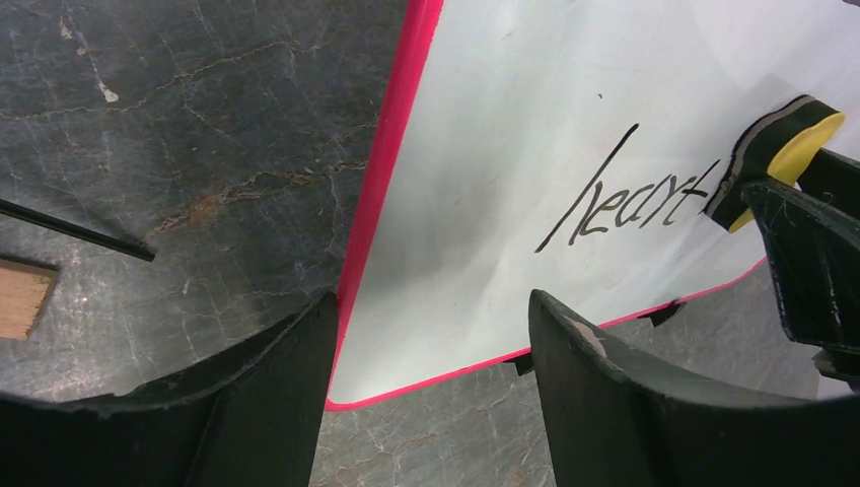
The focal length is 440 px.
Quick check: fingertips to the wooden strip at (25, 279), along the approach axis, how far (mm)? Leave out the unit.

11

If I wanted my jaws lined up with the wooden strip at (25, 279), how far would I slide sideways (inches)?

left by 5.8

